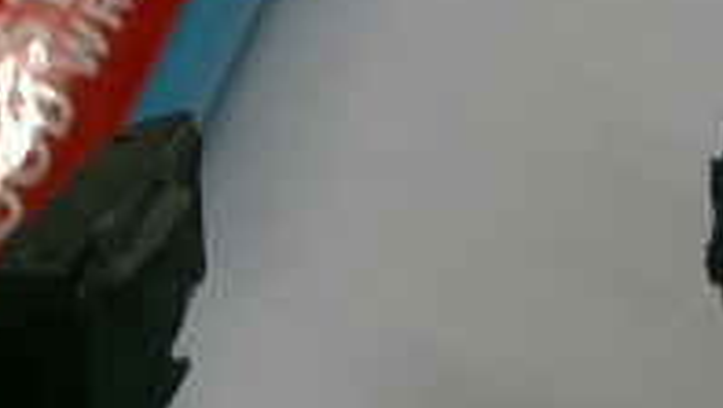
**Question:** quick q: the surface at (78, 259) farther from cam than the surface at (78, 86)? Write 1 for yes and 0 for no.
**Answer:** 0

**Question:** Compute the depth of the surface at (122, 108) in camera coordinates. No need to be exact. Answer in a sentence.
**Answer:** From the look of it, the surface at (122, 108) is 16 cm from the camera.

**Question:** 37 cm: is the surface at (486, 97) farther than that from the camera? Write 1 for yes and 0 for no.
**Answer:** 0

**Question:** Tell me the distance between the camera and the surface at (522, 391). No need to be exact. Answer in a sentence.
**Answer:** From the look of it, the surface at (522, 391) is 17 cm from the camera.

